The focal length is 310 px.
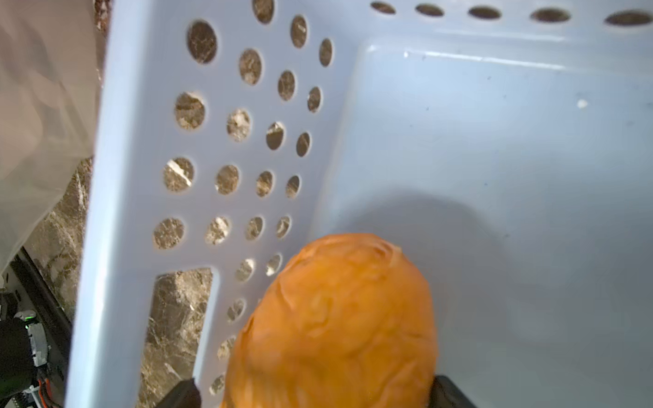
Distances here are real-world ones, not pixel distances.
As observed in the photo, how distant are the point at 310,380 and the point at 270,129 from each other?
7.0 centimetres

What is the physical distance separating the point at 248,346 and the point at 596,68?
12.0 centimetres

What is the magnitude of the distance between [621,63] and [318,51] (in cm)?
8.2

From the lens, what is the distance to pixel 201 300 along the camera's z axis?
0.578 feet

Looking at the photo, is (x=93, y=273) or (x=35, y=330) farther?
(x=35, y=330)

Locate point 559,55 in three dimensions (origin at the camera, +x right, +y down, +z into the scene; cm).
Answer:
(6.4, -3.8, 9.1)

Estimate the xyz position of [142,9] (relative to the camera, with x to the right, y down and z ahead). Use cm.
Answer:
(-3.7, -3.6, 6.2)

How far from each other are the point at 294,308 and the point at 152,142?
5.2 centimetres

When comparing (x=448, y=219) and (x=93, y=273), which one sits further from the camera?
(x=448, y=219)

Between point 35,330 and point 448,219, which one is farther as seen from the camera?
point 35,330

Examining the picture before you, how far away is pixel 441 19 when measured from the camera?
0.09m

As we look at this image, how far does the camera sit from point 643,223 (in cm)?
8.5

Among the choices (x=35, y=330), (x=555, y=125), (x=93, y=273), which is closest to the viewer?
(x=93, y=273)

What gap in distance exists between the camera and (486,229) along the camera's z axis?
103 millimetres

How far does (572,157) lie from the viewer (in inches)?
3.65

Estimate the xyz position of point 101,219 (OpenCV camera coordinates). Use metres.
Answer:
(-0.052, 0.003, 0.069)

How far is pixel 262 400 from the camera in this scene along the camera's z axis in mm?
79

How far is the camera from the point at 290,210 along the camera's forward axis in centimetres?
11.8

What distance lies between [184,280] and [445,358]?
0.15 meters

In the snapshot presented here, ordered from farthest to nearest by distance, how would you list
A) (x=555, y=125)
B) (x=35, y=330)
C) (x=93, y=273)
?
(x=35, y=330)
(x=555, y=125)
(x=93, y=273)

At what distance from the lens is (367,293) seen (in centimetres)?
8.1

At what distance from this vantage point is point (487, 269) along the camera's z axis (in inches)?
4.05

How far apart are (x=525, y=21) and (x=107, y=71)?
10.0 centimetres
